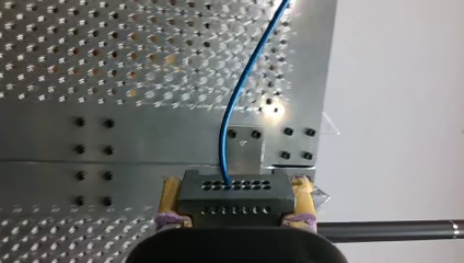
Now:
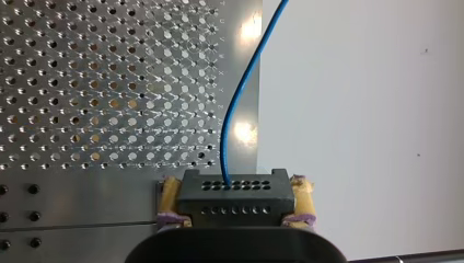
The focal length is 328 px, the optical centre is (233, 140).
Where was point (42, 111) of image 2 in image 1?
[100, 44]
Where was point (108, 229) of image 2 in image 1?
[160, 167]
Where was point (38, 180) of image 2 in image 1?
[95, 113]
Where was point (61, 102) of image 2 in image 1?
[120, 36]
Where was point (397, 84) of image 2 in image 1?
out of view
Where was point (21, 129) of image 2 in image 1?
[80, 61]
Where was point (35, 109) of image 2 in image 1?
[94, 41]
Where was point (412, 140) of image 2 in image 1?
out of view
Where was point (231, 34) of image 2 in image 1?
out of view
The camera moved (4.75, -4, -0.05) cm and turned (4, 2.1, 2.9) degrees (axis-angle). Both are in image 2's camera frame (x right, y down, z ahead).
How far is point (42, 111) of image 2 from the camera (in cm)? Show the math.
Same point in image 1: (100, 44)
Lens distortion: small
Corrected for the turn = (100, 44) rotated by (-4, -2.1, -2.9) degrees = (84, 74)
Disparity in x = 84 - 42 = 42 px
Pixels from centre = 84 - 233 = -149 px
Depth = (focal length * move right - pixels from centre * move ahead) / disparity = (328 * 4.75 - (-149) * (-0.05)) / 42 = (1558 - 7.45) / 42 = 1550.55 / 42 = 36.9 cm
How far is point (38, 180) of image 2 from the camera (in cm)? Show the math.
Same point in image 1: (95, 113)
Lens distortion: small
Corrected for the turn = (95, 113) rotated by (-4, -2.1, -2.9) degrees = (80, 143)
Disparity in x = 80 - 38 = 42 px
Pixels from centre = 80 - 233 = -153 px
Depth = (focal length * move right - pixels from centre * move ahead) / disparity = (328 * 4.75 - (-153) * (-0.05)) / 42 = (1558 - 7.65) / 42 = 1550.35 / 42 = 36.9 cm
